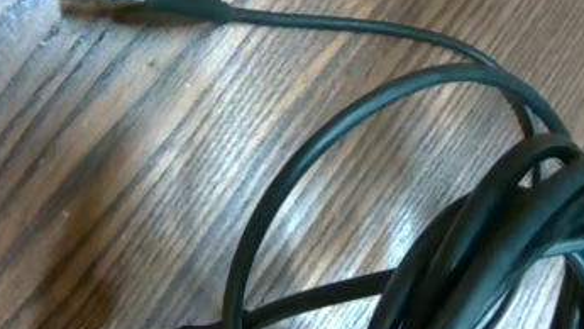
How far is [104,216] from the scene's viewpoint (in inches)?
5.53

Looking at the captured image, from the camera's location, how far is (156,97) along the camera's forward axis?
0.464 ft

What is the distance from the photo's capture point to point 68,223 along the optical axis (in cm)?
13.8

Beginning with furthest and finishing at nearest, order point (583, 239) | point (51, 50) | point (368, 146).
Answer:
point (368, 146)
point (51, 50)
point (583, 239)

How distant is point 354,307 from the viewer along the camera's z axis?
0.549 feet

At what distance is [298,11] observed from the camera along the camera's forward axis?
0.15 m

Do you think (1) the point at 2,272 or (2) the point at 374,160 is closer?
(1) the point at 2,272

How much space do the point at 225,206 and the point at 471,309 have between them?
85 mm

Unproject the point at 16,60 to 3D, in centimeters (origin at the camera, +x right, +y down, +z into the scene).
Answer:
(-5.8, -2.2, 13.1)

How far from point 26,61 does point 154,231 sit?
0.05 m

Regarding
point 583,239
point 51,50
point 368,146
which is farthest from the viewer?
point 368,146

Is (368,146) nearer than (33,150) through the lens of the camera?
No

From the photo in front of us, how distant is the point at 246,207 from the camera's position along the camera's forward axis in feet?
0.50

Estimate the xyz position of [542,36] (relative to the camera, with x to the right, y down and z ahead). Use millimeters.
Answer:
(86, -44, 180)

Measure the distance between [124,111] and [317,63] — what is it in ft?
0.17

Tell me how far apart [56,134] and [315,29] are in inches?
2.66

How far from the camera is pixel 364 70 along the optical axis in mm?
159

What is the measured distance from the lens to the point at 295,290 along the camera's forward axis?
0.525 feet

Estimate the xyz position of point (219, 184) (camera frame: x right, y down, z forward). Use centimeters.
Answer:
(-1.8, 0.5, 14.9)

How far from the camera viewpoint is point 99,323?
14.3 cm

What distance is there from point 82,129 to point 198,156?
0.088 feet

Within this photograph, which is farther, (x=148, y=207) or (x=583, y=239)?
(x=148, y=207)

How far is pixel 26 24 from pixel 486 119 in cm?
12.9
